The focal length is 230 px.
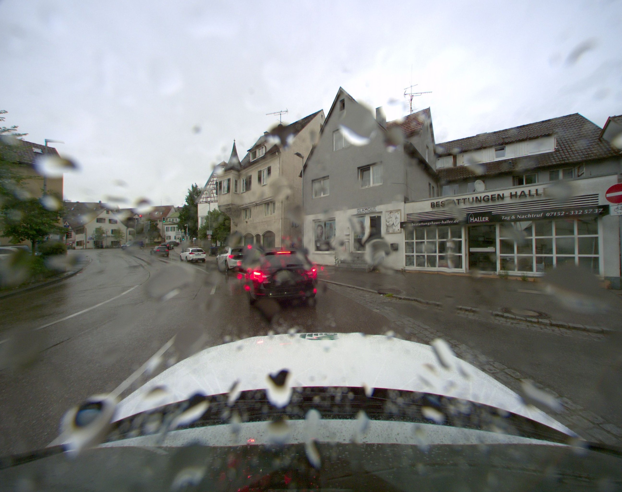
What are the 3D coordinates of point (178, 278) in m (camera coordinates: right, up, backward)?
(-6.72, -1.64, -11.43)

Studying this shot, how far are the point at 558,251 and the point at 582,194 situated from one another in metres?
2.13

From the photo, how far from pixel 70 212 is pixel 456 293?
19324mm

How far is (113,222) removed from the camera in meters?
65.9

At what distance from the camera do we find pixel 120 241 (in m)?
67.1

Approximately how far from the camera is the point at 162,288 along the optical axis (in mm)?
8743

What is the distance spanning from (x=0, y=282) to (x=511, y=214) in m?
19.4

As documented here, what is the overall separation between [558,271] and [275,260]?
10669mm

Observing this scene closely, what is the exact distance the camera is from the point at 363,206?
14177 mm

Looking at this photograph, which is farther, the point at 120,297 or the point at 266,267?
the point at 120,297

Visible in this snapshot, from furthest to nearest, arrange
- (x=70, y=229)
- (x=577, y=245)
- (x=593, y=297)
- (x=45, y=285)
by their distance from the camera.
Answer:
(x=70, y=229), (x=45, y=285), (x=577, y=245), (x=593, y=297)

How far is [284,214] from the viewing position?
19.6 metres

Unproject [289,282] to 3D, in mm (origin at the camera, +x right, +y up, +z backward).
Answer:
(-624, -896, -5531)

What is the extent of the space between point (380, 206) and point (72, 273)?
19097mm

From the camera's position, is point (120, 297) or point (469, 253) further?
point (469, 253)

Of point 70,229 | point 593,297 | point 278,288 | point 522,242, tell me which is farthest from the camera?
point 70,229

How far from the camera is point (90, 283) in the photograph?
10720mm

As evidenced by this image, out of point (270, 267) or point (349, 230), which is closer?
point (270, 267)

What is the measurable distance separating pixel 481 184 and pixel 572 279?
37.9 ft

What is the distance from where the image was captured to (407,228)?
12.4 meters

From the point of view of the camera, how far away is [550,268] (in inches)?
338

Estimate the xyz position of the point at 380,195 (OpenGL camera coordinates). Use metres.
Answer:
(3.76, 2.82, -13.46)

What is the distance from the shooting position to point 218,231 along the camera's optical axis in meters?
34.4
